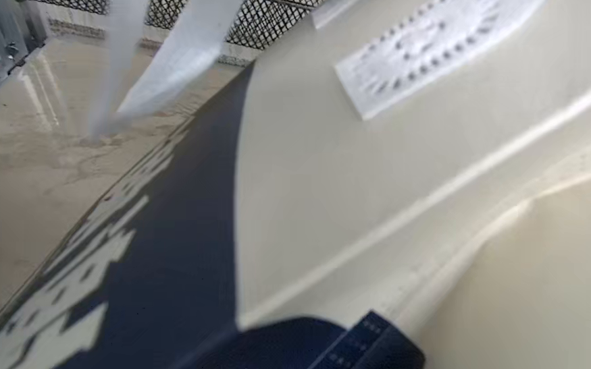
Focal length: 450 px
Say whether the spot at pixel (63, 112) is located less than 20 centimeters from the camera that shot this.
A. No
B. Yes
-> A
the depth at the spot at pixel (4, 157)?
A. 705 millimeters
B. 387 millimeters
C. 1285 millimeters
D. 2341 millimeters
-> B
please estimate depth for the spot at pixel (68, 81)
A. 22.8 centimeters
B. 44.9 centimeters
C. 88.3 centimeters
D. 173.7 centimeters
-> B
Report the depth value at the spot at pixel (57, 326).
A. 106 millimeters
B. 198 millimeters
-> A
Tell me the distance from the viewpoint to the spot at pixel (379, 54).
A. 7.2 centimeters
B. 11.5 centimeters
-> A
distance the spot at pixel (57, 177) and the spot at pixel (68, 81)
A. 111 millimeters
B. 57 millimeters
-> A
